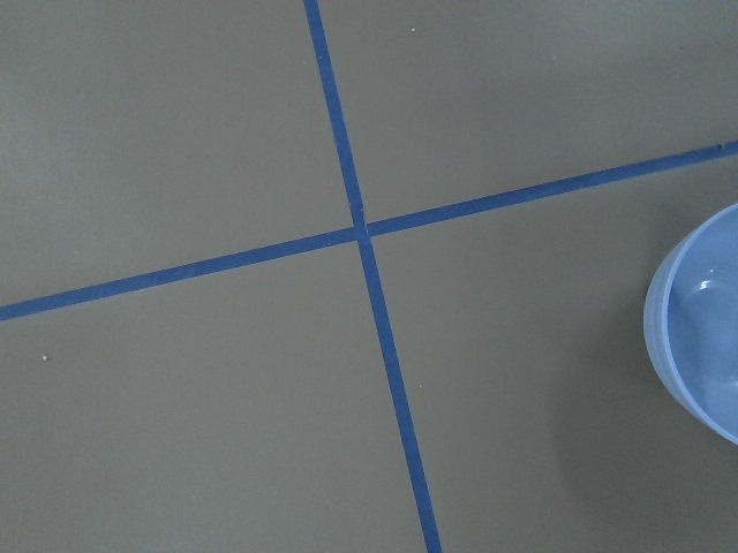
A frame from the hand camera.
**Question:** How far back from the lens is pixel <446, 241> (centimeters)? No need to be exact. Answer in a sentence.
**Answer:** I'd estimate 38 centimeters.

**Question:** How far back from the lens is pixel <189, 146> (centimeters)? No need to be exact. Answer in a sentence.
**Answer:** I'd estimate 38 centimeters.

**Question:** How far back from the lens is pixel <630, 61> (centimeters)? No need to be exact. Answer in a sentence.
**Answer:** I'd estimate 39 centimeters.

